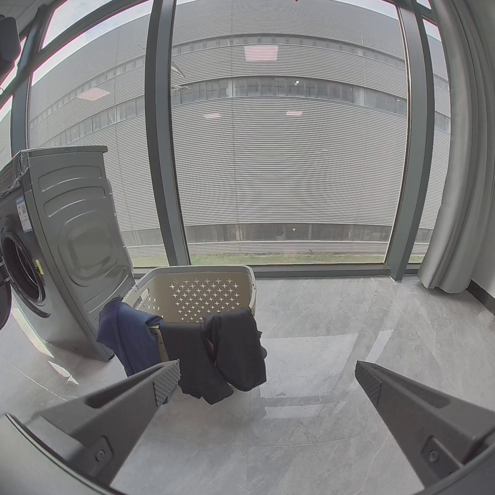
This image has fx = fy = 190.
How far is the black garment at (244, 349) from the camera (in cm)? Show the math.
Physical size ≈ 11.4 cm
Edges: (215, 357), (261, 345)
Size in pixels = √((261 − 215)² + (357 − 345)²) = 48 px
Depth = focal length × physical size / size in pixels = 190 × 11.4 / 48 = 45.1 cm
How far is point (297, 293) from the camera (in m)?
1.094
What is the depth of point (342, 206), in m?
1.102
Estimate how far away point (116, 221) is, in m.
0.710
